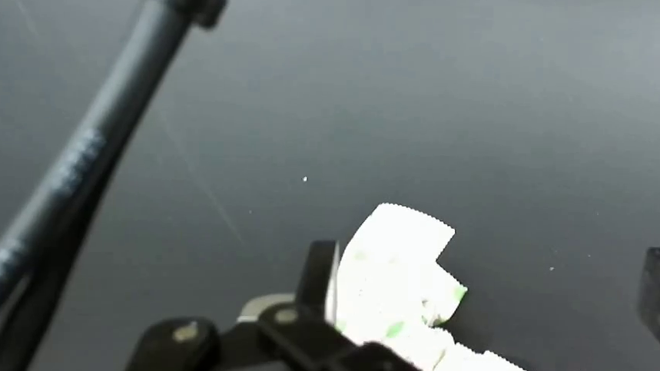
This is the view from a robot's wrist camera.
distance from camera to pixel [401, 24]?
Around 41.4 cm.
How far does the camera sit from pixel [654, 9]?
Around 37.1 cm.
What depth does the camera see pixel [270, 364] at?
Around 11.2 cm.
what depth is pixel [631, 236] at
Around 39.0 cm.
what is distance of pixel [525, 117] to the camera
Around 39.9 cm.
